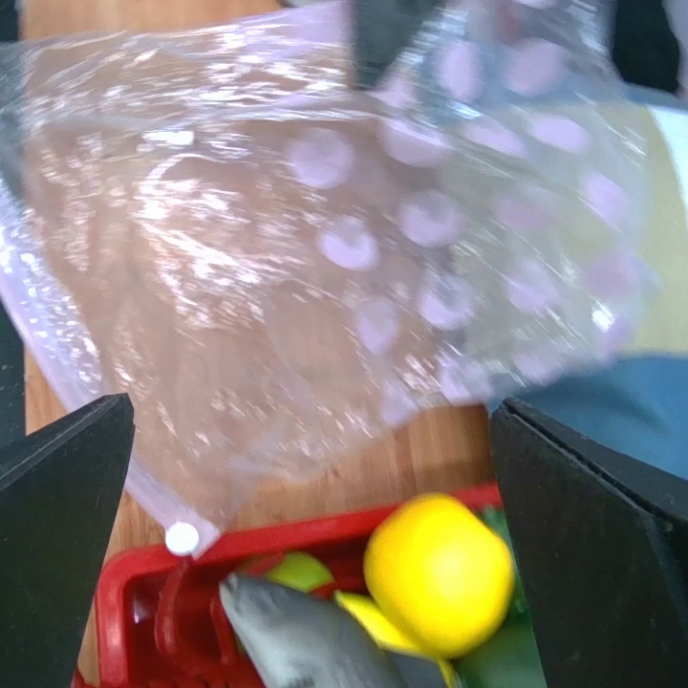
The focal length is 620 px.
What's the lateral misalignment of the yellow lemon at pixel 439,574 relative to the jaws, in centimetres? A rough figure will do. The side-to-side move that centers the gripper on the yellow lemon at pixel 439,574 is 7 cm right.
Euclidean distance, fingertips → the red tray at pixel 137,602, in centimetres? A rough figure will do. The gap from the gripper tips to the red tray at pixel 137,602 is around 22 cm.
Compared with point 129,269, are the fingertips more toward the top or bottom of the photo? The fingertips are nearer the bottom of the photo than point 129,269.
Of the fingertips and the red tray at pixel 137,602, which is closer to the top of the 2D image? The fingertips are closer to the top edge than the red tray at pixel 137,602.
